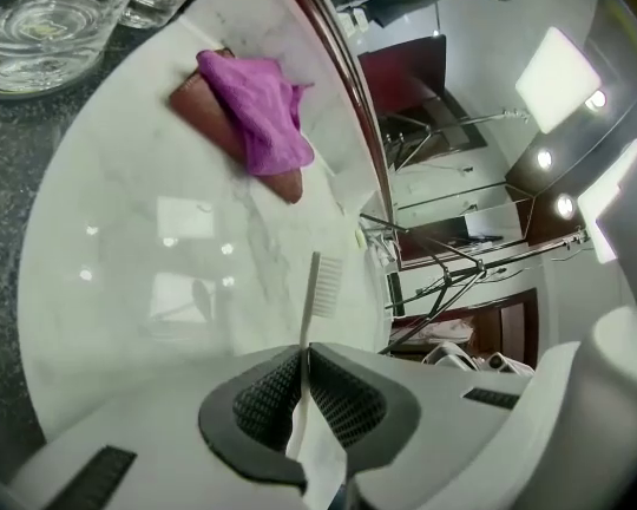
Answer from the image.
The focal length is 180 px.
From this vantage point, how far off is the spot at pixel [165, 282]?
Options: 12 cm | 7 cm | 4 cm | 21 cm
7 cm
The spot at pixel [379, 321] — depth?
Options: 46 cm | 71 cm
71 cm
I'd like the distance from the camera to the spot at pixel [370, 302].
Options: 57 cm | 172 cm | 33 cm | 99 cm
57 cm
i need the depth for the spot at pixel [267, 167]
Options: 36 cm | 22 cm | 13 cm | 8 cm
13 cm
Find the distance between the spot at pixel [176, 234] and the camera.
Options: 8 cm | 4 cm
8 cm
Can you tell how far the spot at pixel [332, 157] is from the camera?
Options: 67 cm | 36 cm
36 cm
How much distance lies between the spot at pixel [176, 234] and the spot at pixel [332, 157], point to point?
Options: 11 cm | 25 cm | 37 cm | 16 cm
37 cm
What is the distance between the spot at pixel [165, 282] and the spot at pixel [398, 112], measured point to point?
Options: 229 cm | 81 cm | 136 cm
229 cm
